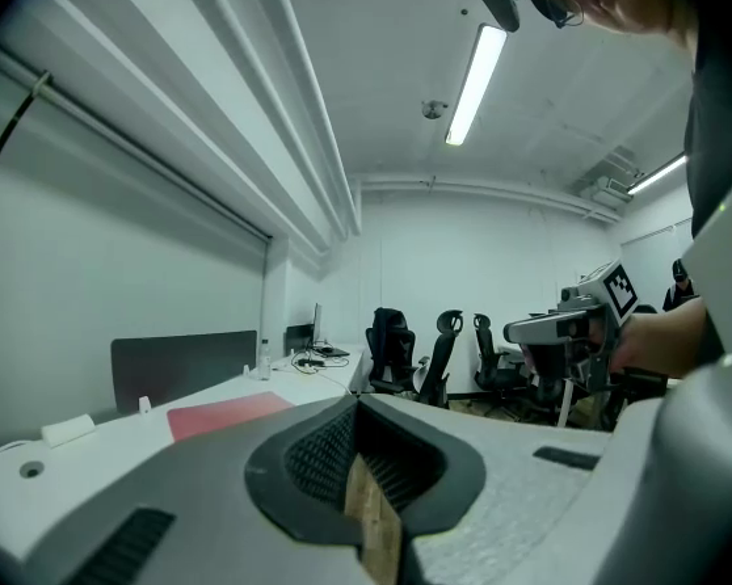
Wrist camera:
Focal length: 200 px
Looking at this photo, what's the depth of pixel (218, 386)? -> 29.1 inches
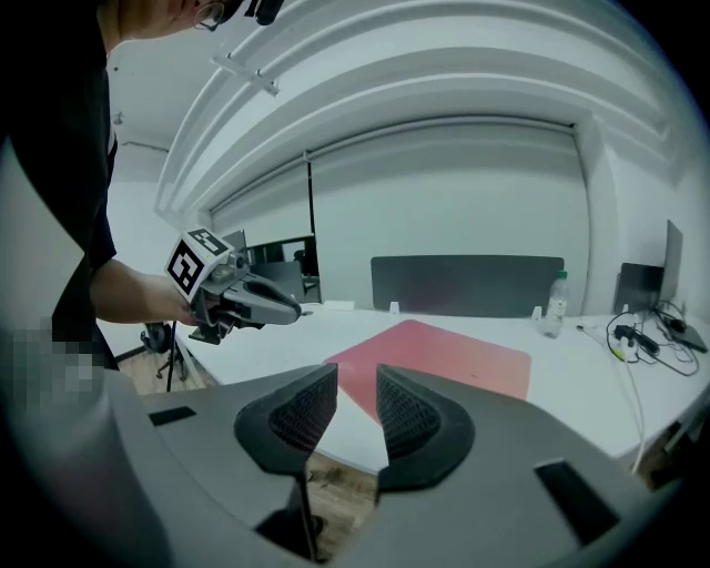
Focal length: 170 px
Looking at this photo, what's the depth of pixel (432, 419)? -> 2.2 inches
